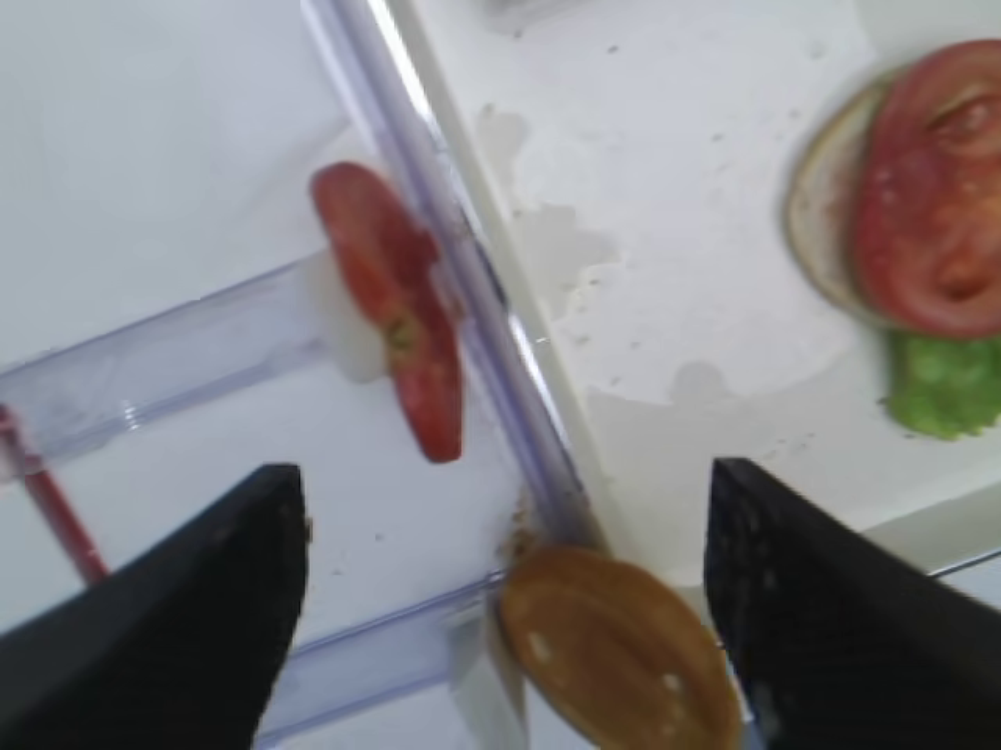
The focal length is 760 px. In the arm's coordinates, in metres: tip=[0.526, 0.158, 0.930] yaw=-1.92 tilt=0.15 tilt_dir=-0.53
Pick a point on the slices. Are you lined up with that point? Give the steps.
Slices: pixel (393, 314)
Where the gripper would land: (489, 323)
Offset right in the picture ≈ -0.027 m
Offset up in the picture ≈ 0.013 m
Picture right, in the arm's axes = (cos(yaw), sin(yaw)) = (cos(-1.92), sin(-1.92)) = (-0.342, -0.940)
Picture up, in the arm's axes = (-sin(yaw), cos(yaw)) = (0.940, -0.342)
Move = offset right × picture right + offset up × picture up = -0.027 × (-0.342, -0.940) + 0.013 × (0.940, -0.342) = (0.021, 0.021) m
Target = tip + move = (0.526, 0.158) + (0.021, 0.021) = (0.547, 0.179) m
Distance to move = √(0.021² + 0.021²) = 0.030 m
Lined up (within 0.02 m)? 0.030 ≥ 0.02, so no
